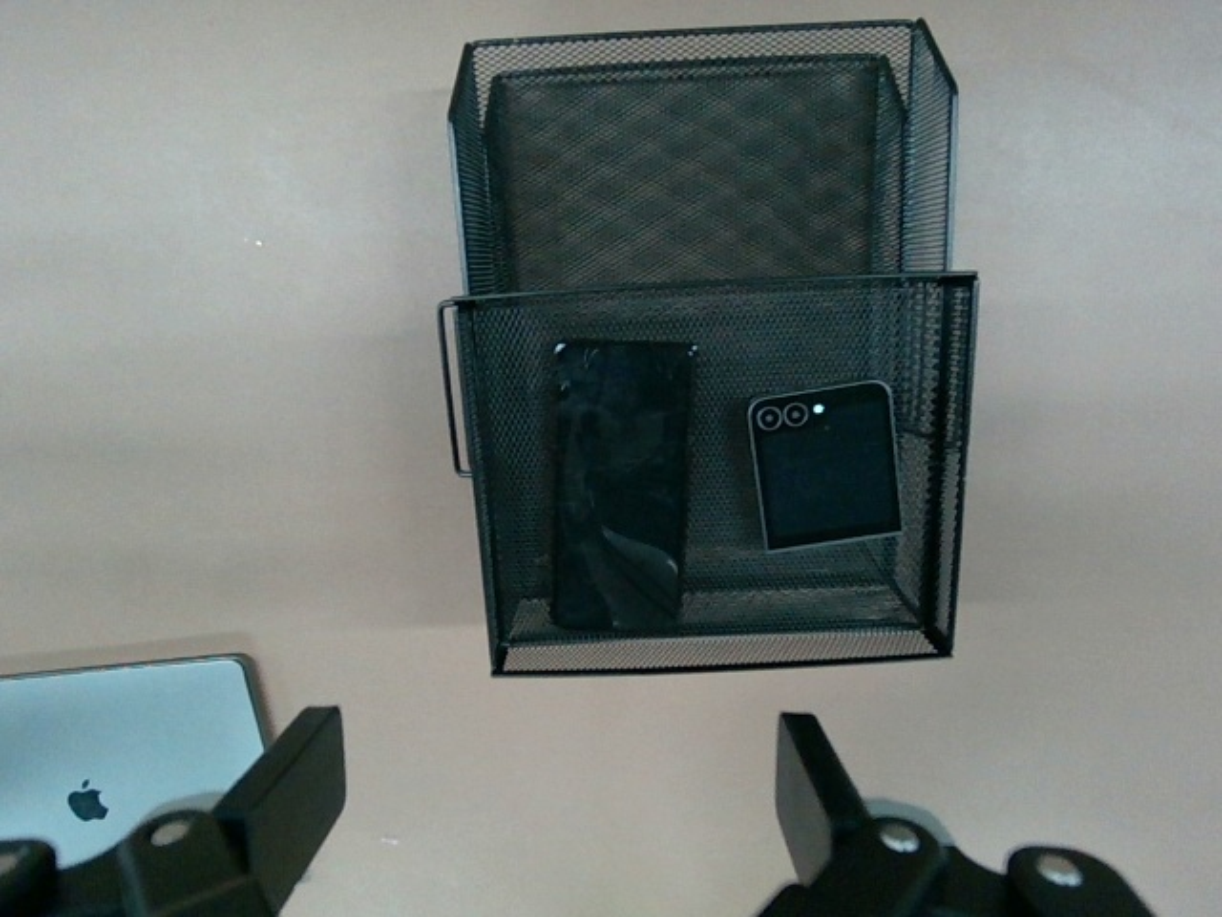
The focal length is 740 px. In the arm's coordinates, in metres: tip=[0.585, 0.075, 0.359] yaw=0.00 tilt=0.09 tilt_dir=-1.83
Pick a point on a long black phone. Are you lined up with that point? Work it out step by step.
Long black phone: pixel (621, 484)
Spot straight below the gripper: (600, 488)
Gap right in the image ≈ 0.011 m
Gap up in the image ≈ 0.002 m
Image right, in the arm's axes = (cos(yaw), sin(yaw)) = (cos(0.00), sin(0.00)) = (1.000, 0.000)
Image up, in the arm's axes = (-sin(yaw), cos(yaw)) = (0.000, 1.000)
Move = gap right × image right + gap up × image up = 0.011 × (1.000, 0.000) + 0.002 × (0.000, 1.000) = (0.011, 0.002) m
New position = tip + move = (0.585, 0.075) + (0.011, 0.002) = (0.596, 0.077) m
Distance to move = √(0.011² + 0.002²) = 0.011 m
Lined up (within 0.02 m)? 0.011 < 0.02, so yes
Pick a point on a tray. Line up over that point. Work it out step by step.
Tray: pixel (707, 344)
Spot straight below the gripper: (600, 488)
Gap right in the image ≈ 0.055 m
Gap up in the image ≈ 0.072 m
Image right, in the arm's axes = (cos(yaw), sin(yaw)) = (cos(0.00), sin(0.00)) = (1.000, 0.000)
Image up, in the arm's axes = (-sin(yaw), cos(yaw)) = (0.000, 1.000)
Move = gap right × image right + gap up × image up = 0.055 × (1.000, 0.000) + 0.072 × (0.000, 1.000) = (0.055, 0.072) m
New position = tip + move = (0.585, 0.075) + (0.055, 0.072) = (0.640, 0.147) m
Distance to move = √(0.055² + 0.072²) = 0.091 m
Lined up to begin with (within 0.02 m)? 0.091 ≥ 0.02, so no
